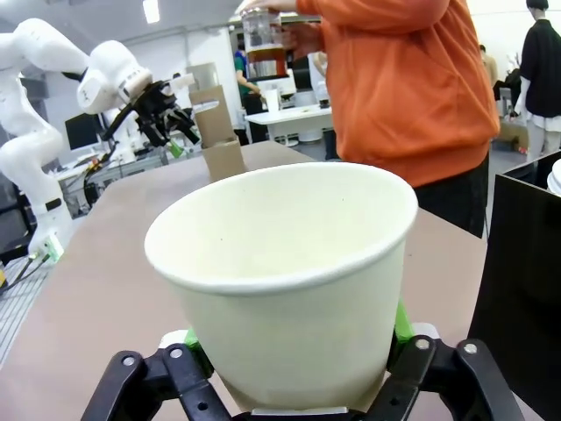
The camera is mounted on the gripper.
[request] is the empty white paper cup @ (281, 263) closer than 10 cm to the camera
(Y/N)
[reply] N
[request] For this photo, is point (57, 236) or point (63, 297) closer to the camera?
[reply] Point (63, 297)
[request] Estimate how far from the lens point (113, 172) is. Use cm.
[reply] 211 cm
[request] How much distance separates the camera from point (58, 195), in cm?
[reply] 79 cm
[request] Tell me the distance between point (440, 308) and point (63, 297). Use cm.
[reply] 47 cm
